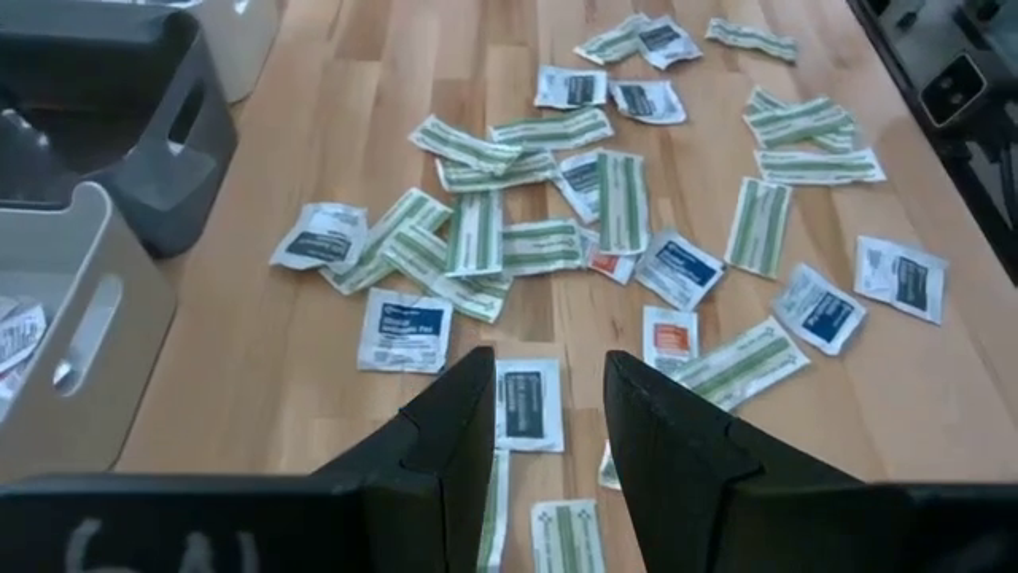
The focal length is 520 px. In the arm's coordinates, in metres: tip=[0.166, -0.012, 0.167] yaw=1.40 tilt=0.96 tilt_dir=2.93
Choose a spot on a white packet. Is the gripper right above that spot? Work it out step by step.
White packet: at (525, 403)
Where the gripper would land: (516, 530)
Gap right in the image ≈ 0.004 m
Gap up in the image ≈ 0.063 m
Image right, in the arm's axes = (cos(yaw), sin(yaw)) = (cos(1.40), sin(1.40)) = (0.170, 0.985)
Image up, in the arm's axes = (-sin(yaw), cos(yaw)) = (-0.985, 0.170)
Move = gap right × image right + gap up × image up = 0.004 × (0.170, 0.985) + 0.063 × (-0.985, 0.170) = (-0.061, 0.015) m
New position = tip + move = (0.166, -0.012) + (-0.061, 0.015) = (0.105, 0.003) m
Length of the move = √((-0.061)² + 0.015²) = 0.063 m
Lined up (within 0.02 m)? 0.063 ≥ 0.02, so no
